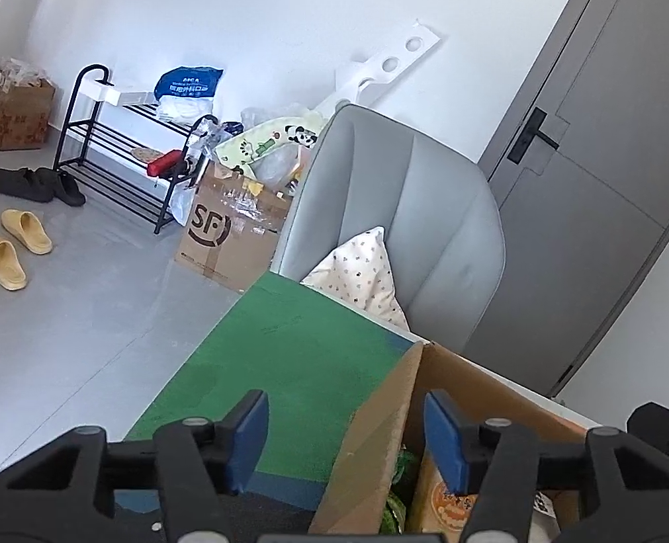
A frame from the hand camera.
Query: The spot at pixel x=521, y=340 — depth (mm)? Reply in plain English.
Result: The z-distance from the camera to the spot at pixel x=521, y=340 is 1969 mm.
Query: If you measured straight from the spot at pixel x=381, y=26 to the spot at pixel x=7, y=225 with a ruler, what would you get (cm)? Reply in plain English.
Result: Going straight from the spot at pixel x=381, y=26 to the spot at pixel x=7, y=225 covers 150.0 cm.
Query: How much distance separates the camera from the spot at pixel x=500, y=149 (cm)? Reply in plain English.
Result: Looking through the camera, the spot at pixel x=500, y=149 is about 171.9 cm away.
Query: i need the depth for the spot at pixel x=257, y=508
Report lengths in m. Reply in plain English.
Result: Looking through the camera, the spot at pixel x=257, y=508 is about 0.247 m away.
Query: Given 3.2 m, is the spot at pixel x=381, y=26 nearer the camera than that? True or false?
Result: true
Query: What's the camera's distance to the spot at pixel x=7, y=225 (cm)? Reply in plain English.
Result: Along the camera's viewing axis, the spot at pixel x=7, y=225 is 141.1 cm out.
